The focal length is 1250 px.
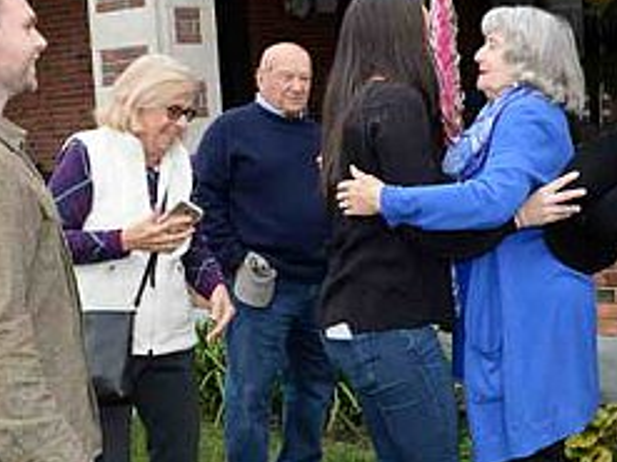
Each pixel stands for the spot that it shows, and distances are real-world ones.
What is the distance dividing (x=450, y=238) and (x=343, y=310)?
1.11ft

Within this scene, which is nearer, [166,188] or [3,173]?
[3,173]

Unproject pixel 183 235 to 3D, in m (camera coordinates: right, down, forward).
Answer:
(-0.33, 0.01, 3.40)

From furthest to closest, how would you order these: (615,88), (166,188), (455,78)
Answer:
(615,88), (455,78), (166,188)

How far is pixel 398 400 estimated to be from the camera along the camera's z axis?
10.4 ft

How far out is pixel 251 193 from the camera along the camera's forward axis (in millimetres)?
4742

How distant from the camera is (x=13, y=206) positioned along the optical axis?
8.07ft

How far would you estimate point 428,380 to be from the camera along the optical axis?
10.3ft

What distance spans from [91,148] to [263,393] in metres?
1.58

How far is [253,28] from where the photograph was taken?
11.8 metres

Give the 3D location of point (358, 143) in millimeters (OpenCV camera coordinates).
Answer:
(125, -217, 3112)

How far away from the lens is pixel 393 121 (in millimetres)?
3066

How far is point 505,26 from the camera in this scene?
3.21 meters

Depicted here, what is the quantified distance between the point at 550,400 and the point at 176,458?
1198 millimetres

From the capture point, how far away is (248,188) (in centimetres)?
474

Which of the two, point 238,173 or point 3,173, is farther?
point 238,173

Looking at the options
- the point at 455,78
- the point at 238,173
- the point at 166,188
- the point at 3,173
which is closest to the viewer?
the point at 3,173

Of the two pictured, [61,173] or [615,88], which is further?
[615,88]

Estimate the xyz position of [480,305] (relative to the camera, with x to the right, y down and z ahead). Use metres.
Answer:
(0.45, 0.19, 3.22)

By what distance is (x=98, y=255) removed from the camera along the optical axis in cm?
346

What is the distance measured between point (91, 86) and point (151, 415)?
330 inches

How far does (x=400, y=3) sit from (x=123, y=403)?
1.35 m

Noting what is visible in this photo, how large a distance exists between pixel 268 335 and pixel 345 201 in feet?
6.03
